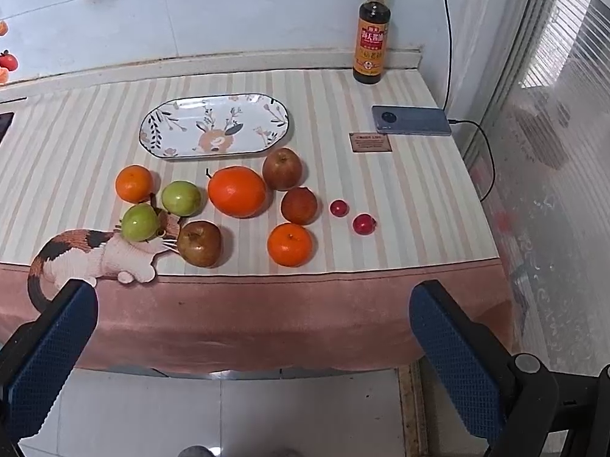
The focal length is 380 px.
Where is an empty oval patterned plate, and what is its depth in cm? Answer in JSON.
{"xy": [214, 126], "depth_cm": 69.5}
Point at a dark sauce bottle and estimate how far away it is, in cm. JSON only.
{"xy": [372, 37], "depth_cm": 66.9}
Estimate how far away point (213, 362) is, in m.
0.538
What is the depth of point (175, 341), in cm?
48.7
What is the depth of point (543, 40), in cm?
47.2
